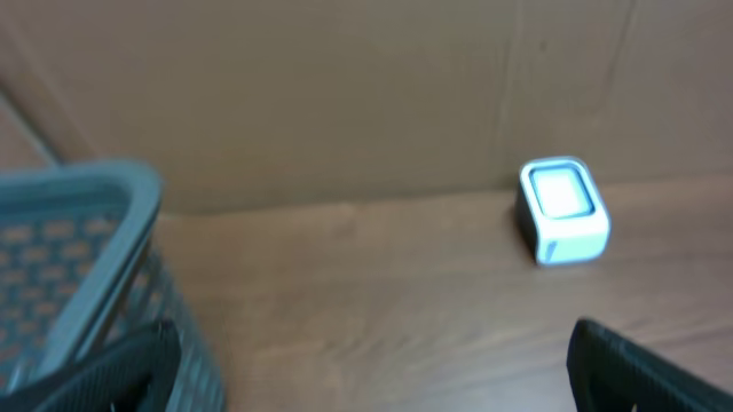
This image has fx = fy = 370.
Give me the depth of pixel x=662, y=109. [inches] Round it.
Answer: 21 in.
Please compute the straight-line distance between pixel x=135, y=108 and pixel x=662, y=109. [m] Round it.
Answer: 0.77 m.
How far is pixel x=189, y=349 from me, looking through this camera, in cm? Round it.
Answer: 32 cm.
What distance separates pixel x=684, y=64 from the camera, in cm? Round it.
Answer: 49 cm.
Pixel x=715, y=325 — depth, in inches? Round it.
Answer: 16 in.
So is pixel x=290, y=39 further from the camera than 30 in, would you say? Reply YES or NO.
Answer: NO.
